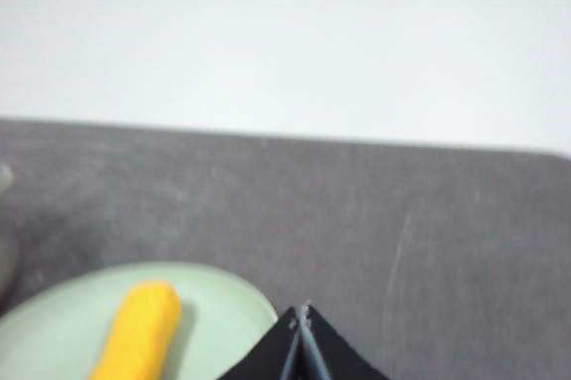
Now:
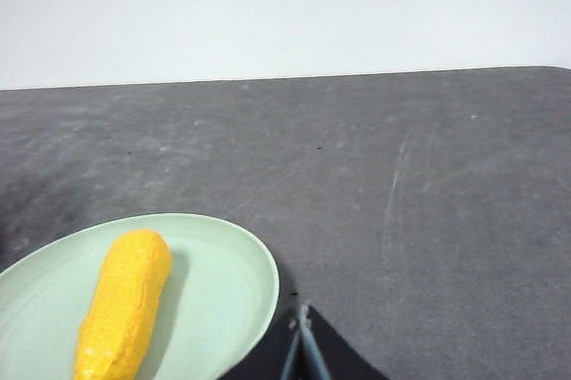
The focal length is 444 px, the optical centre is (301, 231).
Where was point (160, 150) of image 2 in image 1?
[177, 198]
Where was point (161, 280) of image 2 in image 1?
[170, 332]
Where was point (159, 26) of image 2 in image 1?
[189, 79]
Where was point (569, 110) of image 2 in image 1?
[568, 199]
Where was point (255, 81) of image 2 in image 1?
[272, 138]
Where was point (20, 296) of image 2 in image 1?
[32, 333]
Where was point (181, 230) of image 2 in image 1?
[192, 282]
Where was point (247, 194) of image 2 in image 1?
[257, 251]
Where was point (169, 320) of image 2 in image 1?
[173, 372]
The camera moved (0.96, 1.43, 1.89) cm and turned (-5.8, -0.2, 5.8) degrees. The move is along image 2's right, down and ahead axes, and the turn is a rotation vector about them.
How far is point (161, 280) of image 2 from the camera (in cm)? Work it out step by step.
In image 1: (170, 332)
Lens distortion: small
With the camera's turn undone = (170, 332) rotated by (5.8, 0.2, -5.8) degrees = (183, 298)
Shift in x = 183 - 161 = 22 px
Pixels from centre = 183 - 301 = -118 px
Depth = (focal length * move right - pixels from centre * move ahead) / shift = (444 * 0.96 - (-118) * 1.89) / 22 = (426.24 - (-223.02)) / 22 = 649.26 / 22 = 29.5 cm
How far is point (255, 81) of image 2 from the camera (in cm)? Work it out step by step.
In image 1: (272, 138)
Lens distortion: small
With the camera's turn undone = (272, 138) rotated by (5.8, 0.2, -5.8) degrees = (261, 93)
Shift in y = 93 - 81 = 12 px
Pixels from centre = 93 - 231 = -138 px
Depth = (focal length * move down - pixels from centre * move ahead) / shift = (444 * 1.43 - (-138) * 1.89) / 12 = (634.92 - (-260.82)) / 12 = 895.74 / 12 = 74.6 cm
